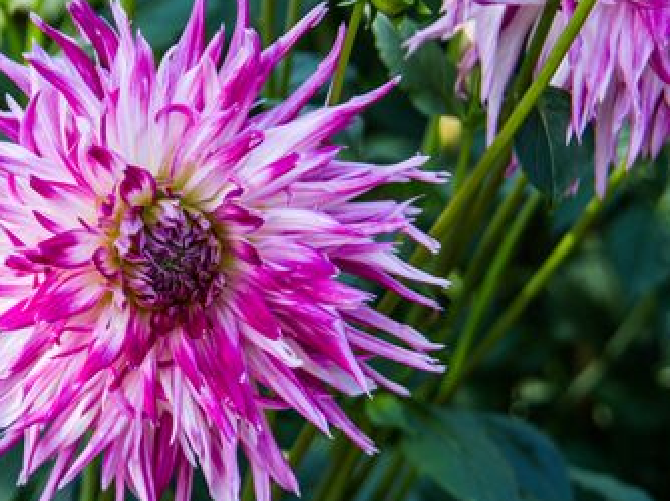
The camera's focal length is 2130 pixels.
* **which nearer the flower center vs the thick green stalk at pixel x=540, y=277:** the flower center
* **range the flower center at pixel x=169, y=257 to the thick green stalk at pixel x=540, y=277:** 16.9 centimetres
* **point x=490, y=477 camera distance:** 66.6 centimetres
